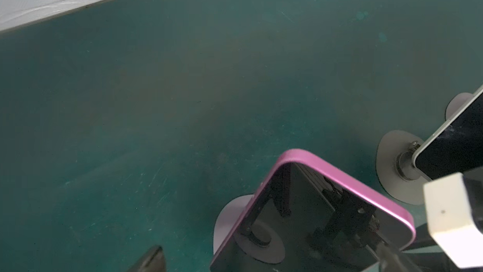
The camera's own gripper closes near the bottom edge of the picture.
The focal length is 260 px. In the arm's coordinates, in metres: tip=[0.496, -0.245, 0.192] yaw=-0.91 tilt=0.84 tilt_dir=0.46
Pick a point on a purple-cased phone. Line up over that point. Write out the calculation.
Purple-cased phone: at (313, 224)
Where the gripper would land: (249, 246)
Gap right in the image ≈ 0.026 m
Gap up in the image ≈ 0.011 m
Image right, in the arm's axes = (cos(yaw), sin(yaw)) = (cos(-0.91), sin(-0.91)) = (0.614, -0.790)
Image up, in the arm's axes = (-sin(yaw), cos(yaw)) = (0.790, 0.614)
Move = gap right · image right + gap up · image up = 0.026 · (0.614, -0.790) + 0.011 · (0.790, 0.614) = (0.025, -0.014) m
Target = tip + move = (0.496, -0.245) + (0.025, -0.014) = (0.521, -0.259) m
Length of the move = √(0.025² + (-0.014)²) = 0.029 m
Lined up to begin with (within 0.02 m)? 0.029 ≥ 0.02, so no
